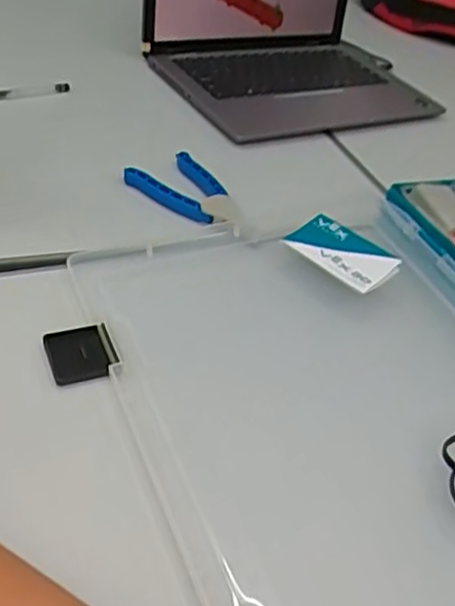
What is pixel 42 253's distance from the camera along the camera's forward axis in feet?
1.508

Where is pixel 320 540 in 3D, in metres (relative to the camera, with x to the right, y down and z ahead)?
(0.064, 0.165, 0.473)

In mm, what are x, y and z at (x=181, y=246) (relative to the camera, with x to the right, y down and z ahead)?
(-34, -42, 481)

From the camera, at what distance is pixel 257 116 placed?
0.634 meters

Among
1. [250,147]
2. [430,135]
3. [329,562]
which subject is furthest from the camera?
[430,135]

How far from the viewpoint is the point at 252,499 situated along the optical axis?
1.571 ft

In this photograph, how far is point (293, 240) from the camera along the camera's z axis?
0.490 m

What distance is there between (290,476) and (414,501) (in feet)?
0.278

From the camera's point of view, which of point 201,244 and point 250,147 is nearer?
point 201,244

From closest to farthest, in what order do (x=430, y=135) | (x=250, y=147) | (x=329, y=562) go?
(x=329, y=562)
(x=250, y=147)
(x=430, y=135)

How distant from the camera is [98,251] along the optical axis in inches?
18.48

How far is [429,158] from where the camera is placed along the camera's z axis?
0.712m

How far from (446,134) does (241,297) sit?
37.5 centimetres

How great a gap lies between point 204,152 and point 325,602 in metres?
0.378

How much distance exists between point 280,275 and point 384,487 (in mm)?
165

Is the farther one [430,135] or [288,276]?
[430,135]

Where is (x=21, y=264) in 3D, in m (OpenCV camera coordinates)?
(-0.144, -0.027, 0.451)

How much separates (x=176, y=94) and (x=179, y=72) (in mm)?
37

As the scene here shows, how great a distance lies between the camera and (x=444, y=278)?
47.5cm

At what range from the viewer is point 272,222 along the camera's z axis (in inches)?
19.85

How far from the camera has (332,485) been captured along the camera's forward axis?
47.9 cm

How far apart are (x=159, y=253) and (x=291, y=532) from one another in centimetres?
21.8
